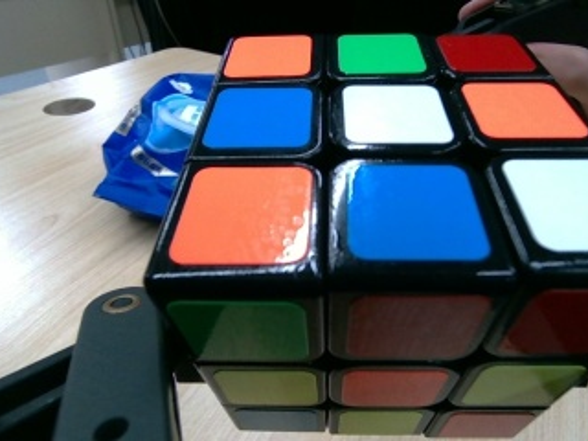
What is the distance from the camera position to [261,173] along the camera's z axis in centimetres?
6.3

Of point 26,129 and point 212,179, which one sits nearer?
point 212,179

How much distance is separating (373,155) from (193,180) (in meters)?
0.029

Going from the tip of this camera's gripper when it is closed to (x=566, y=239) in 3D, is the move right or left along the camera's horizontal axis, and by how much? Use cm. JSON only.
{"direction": "right", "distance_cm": 1.7}

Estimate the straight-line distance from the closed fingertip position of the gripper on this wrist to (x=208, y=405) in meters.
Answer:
0.115

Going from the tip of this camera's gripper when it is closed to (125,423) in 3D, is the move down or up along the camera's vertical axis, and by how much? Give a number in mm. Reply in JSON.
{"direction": "down", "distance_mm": 20}

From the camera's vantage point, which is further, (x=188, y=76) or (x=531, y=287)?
(x=188, y=76)

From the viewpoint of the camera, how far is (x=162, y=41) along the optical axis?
4.570 ft

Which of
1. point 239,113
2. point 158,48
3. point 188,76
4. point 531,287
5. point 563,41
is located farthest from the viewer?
point 158,48

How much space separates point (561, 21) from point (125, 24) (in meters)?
1.920

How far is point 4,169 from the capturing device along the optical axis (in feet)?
1.105

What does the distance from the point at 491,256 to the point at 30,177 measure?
14.39 inches

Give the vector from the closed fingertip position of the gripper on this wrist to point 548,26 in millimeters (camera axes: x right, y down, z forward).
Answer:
(106, -103, 73)

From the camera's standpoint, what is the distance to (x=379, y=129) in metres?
0.066

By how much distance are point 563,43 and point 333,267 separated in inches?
8.23

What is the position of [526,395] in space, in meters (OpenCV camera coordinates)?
(0.047, 0.036, 0.078)

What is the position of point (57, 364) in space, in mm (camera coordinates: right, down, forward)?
(-44, 27, 77)

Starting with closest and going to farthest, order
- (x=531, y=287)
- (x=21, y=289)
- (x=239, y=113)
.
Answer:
(x=531, y=287) → (x=239, y=113) → (x=21, y=289)

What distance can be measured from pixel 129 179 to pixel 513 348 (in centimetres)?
24.5

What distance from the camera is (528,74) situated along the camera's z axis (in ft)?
0.240

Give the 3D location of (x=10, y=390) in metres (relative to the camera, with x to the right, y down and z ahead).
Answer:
(-0.048, 0.029, 0.071)

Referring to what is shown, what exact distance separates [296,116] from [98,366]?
51mm

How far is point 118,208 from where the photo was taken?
0.296 m

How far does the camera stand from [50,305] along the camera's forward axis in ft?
0.737

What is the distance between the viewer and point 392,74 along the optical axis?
3.04 inches

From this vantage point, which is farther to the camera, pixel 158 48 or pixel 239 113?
pixel 158 48

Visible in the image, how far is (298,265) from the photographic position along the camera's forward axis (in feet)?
0.173
